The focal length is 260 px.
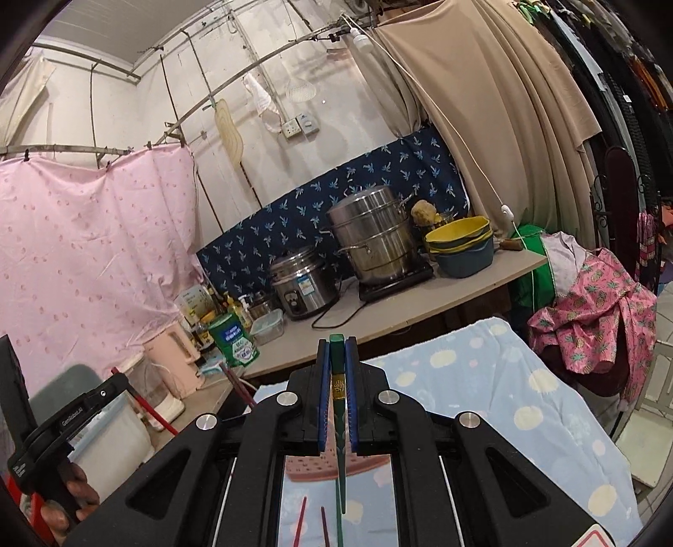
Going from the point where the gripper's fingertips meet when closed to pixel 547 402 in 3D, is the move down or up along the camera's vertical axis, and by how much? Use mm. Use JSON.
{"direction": "down", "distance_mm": 149}

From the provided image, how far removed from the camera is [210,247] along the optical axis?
52.02 inches

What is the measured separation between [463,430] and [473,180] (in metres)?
1.176

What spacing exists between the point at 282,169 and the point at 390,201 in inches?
28.10

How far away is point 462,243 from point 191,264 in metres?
1.304

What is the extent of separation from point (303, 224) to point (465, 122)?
89.7 centimetres

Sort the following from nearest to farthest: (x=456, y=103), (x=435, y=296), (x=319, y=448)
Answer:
(x=319, y=448) < (x=435, y=296) < (x=456, y=103)

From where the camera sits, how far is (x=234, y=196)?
132.9cm

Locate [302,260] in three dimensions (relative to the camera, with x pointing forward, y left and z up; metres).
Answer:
(1.035, 0.142, 0.089)

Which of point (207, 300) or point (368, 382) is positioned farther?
point (207, 300)

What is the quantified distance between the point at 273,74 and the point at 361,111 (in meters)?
0.563

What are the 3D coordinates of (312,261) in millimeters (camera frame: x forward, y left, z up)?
(1057, 105, 86)

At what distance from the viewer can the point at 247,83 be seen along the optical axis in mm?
947

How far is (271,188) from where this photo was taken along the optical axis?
4.274 feet

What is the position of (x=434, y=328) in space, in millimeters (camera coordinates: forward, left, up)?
(820, -321, -151)

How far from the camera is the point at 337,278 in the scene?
132.9cm

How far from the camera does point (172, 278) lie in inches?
44.52

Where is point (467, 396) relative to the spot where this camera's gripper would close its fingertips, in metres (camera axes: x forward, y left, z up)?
(0.256, -0.225, -0.163)

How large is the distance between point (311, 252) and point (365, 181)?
0.426 metres

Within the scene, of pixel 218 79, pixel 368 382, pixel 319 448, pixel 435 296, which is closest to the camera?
pixel 319 448

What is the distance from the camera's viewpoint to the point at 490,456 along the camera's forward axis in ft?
0.155

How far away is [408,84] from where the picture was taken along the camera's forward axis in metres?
0.914

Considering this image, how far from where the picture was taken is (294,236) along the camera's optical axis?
1258mm

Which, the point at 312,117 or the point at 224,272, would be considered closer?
the point at 312,117

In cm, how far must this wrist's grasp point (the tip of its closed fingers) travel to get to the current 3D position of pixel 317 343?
70.3

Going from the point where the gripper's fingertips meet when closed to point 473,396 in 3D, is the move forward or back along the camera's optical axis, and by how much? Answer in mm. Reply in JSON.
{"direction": "forward", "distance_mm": 248}

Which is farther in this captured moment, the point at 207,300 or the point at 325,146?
the point at 207,300
